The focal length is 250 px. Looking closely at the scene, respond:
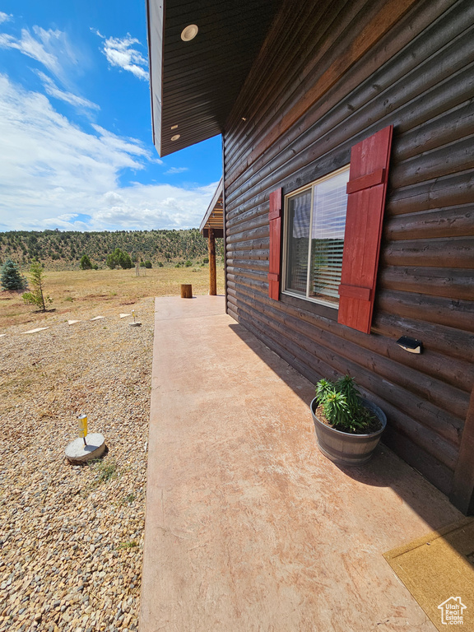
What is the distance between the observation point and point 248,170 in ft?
14.5

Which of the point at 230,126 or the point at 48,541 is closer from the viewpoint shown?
the point at 48,541

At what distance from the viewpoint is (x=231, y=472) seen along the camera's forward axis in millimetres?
1795

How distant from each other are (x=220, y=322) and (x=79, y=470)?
4.00 m

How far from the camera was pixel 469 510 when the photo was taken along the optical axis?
1445 millimetres

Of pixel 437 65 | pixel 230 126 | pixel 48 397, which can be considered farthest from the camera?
pixel 230 126

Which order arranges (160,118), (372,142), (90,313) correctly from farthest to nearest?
(90,313), (160,118), (372,142)

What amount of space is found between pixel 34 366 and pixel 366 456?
196 inches

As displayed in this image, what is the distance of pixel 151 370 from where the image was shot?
12.4 ft

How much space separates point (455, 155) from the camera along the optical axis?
1421 mm

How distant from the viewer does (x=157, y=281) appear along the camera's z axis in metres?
16.4

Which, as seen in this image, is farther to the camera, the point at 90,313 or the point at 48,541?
the point at 90,313

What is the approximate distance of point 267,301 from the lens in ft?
13.5

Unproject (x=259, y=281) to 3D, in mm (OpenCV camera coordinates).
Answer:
(395, -596, 4434)

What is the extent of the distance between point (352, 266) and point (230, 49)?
10.8ft

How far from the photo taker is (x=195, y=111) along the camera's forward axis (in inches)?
178

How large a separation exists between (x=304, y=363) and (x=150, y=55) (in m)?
3.99

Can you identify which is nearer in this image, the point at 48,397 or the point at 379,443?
the point at 379,443

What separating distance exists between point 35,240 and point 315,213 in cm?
5032

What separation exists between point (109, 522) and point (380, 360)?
7.22ft

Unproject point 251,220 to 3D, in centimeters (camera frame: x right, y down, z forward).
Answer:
(26, -174, 461)

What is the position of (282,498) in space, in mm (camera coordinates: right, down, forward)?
(286, 1143, 1593)

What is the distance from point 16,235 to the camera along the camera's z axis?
140 feet
